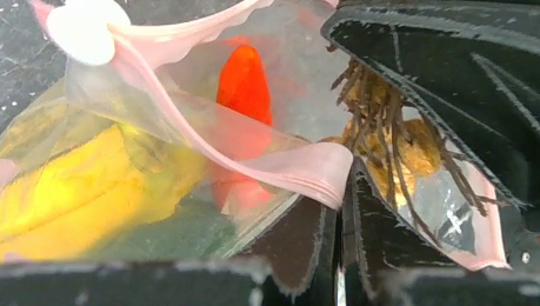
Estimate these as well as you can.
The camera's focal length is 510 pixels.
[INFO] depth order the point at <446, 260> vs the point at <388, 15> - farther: the point at <388, 15>
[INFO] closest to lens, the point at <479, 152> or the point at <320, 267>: the point at <320, 267>
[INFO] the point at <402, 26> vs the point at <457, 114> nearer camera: the point at <402, 26>
